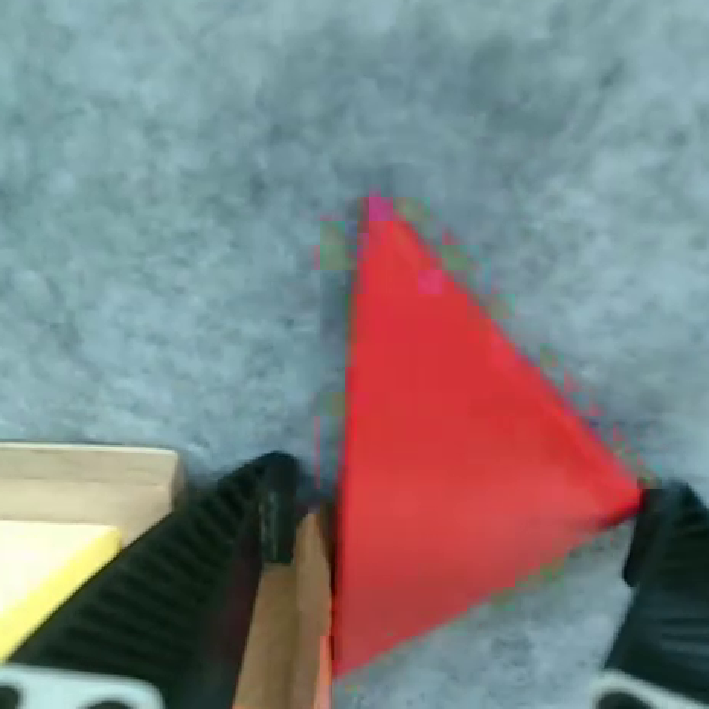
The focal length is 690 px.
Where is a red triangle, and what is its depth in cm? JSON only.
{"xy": [458, 420], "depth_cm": 10.0}
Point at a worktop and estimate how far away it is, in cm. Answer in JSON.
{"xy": [63, 160], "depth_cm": 8.5}
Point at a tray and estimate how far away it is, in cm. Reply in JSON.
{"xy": [2, 462], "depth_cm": 10.8}
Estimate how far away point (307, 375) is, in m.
0.102
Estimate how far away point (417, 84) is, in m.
0.079
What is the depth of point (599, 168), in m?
0.083
